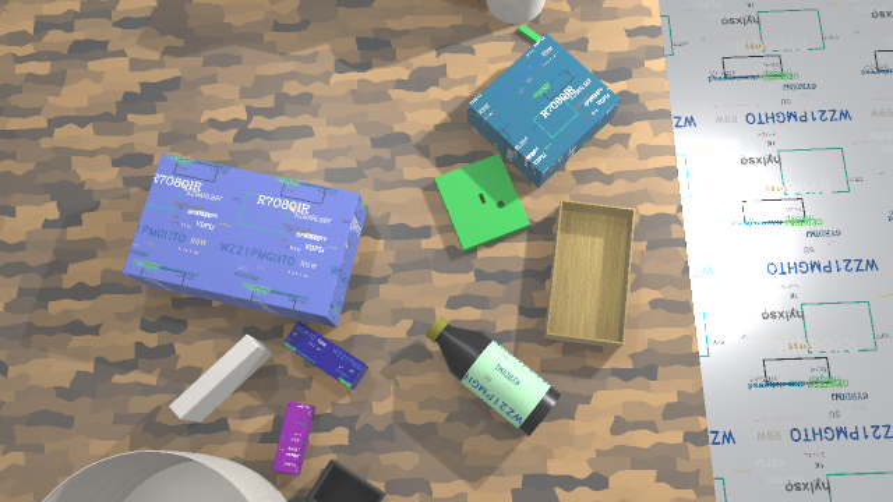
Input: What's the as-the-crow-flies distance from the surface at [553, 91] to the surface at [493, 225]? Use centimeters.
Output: 18.1
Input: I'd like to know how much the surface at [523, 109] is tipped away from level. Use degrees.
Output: 0
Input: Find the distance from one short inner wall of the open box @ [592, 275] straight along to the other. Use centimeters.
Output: 16.1
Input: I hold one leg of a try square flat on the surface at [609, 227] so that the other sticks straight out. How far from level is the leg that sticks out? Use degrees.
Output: 90
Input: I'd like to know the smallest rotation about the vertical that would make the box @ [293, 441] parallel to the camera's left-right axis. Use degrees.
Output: 79
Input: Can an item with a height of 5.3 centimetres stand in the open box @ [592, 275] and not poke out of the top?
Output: no
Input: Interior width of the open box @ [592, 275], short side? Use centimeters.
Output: 8.6
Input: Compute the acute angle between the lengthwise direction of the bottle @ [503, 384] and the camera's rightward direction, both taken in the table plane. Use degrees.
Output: 39
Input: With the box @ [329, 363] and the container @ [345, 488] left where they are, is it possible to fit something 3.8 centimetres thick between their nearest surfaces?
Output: yes
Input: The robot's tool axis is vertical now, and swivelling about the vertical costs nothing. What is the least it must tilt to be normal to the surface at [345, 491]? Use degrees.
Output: 0
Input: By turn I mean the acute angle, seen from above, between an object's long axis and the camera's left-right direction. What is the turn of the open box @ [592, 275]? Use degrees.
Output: 82
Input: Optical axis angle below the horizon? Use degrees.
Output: 75
